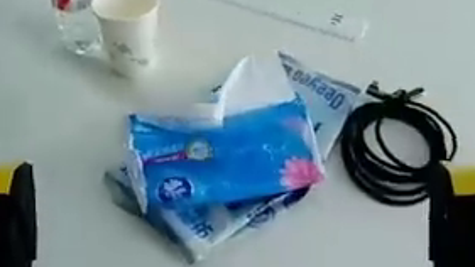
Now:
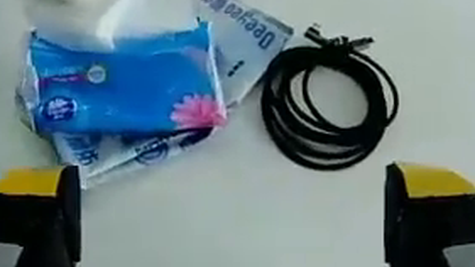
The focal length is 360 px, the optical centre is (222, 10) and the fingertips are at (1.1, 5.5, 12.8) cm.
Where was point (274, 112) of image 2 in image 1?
[355, 162]
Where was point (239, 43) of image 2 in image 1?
[314, 106]
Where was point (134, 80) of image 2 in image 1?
[240, 153]
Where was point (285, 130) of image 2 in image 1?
[367, 176]
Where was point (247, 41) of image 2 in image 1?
[320, 104]
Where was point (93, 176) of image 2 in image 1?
[213, 246]
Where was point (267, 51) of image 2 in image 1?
[339, 111]
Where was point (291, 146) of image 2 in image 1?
[375, 189]
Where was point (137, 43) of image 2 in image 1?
[241, 118]
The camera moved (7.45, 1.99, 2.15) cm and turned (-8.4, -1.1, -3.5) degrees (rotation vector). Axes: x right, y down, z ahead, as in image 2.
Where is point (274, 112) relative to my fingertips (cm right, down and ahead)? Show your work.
Same point in image 1: (355, 162)
Lens distortion: too large to triangulate
Depth by eye ≈ 27.3 cm
Right of the camera ≈ 4.1 cm
Down from the camera ≈ 8.0 cm
From the fingertips = (right, down, depth) - fingertips = (4.1, 8.0, 27.3) - (1.1, 5.5, 12.8) = (3.0, 2.5, 14.5) cm
Between the fingers? no
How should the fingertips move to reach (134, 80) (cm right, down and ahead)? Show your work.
Same point in image 1: (240, 153)
Lens distortion: small
Without the rotation = (240, 153) rotated by (8.4, 1.1, 3.5) degrees = (239, 96)
Disparity in x = 239 - 134 = 105 px
Pixels from centre = 239 - 222 = 17 px
Depth = (focal length * move right - pixels from centre * move ahead) / disparity = (360 * 7.45 - 17 * 2.15) / 105 = (2682 - 36.55) / 105 = 2645.45 / 105 = 25.2 cm
Right of the camera ≈ -6.3 cm
Down from the camera ≈ 5.0 cm
From the fingertips = (right, down, depth) - fingertips = (-6.3, 5.0, 25.2) - (1.1, 5.5, 12.8) = (-7.4, -0.5, 12.4) cm
Between the fingers? no
